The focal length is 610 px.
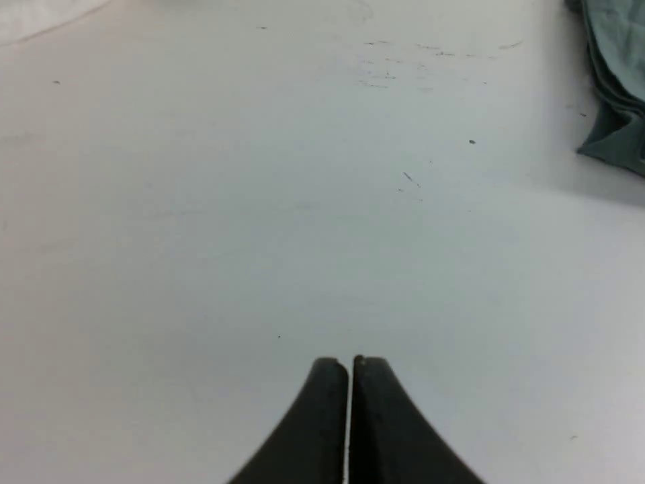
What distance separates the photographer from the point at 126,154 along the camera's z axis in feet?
1.149

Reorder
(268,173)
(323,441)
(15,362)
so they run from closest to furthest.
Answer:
1. (323,441)
2. (15,362)
3. (268,173)

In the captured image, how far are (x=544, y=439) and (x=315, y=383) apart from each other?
245 mm

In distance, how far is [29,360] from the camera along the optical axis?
10.98 inches

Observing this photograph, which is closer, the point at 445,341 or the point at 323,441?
the point at 323,441

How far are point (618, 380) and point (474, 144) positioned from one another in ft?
0.572

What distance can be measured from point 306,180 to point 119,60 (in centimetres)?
14.2

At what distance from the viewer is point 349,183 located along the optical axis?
37.2 cm

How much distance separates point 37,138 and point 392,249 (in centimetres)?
20.8

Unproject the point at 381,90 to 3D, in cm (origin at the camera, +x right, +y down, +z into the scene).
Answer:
(4.1, -10.5, 42.2)

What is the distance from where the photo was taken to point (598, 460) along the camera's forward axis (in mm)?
306

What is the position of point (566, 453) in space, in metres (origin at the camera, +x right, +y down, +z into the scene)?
(0.124, 0.107, 0.305)

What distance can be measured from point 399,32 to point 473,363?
0.263 meters

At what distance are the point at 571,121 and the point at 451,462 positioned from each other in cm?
41.9

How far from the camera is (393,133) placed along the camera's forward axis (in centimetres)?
40.2

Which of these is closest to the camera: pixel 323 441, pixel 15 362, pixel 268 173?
pixel 323 441

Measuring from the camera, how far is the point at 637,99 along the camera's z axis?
416mm

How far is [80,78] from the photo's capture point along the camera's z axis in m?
0.373

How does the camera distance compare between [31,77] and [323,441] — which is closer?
[323,441]

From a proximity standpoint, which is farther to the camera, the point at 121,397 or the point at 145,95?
the point at 145,95

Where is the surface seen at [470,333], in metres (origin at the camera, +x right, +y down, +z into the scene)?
(0.082, 0.050, 0.331)

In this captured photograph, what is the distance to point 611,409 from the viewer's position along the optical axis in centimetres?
32.3

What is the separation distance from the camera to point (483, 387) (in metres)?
0.315
